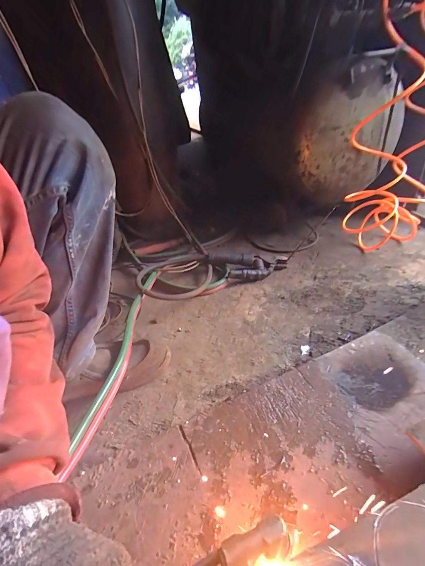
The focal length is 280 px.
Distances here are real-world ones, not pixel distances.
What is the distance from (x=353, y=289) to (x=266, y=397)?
38.6 centimetres

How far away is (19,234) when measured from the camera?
0.28 m

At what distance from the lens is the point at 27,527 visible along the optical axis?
184 millimetres

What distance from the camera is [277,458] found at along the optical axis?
14.39 inches

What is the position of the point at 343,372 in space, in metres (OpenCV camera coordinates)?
(0.222, 0.155, 0.452)

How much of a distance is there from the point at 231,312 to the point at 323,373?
27.5 cm

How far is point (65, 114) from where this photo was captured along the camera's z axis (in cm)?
33.0

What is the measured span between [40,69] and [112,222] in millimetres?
686

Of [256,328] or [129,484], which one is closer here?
[129,484]

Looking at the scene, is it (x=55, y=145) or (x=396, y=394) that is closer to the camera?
(x=55, y=145)

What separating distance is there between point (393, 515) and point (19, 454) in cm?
35.5

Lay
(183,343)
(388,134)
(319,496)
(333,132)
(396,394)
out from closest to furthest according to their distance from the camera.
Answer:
(319,496), (396,394), (183,343), (333,132), (388,134)

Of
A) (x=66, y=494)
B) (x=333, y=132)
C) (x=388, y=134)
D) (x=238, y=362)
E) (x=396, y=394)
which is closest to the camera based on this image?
(x=66, y=494)

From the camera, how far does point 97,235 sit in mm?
426

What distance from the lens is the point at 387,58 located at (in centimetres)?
61.0

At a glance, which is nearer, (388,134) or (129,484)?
(129,484)

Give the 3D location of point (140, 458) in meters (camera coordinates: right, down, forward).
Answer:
(-0.105, 0.260, 0.391)

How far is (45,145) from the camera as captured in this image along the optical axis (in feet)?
1.05

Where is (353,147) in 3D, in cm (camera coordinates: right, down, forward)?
(34.2, -32.0, 69.7)

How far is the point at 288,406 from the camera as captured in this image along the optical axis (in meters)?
0.42

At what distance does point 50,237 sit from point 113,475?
333mm

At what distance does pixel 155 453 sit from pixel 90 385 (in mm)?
175

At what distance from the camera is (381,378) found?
43.0 cm
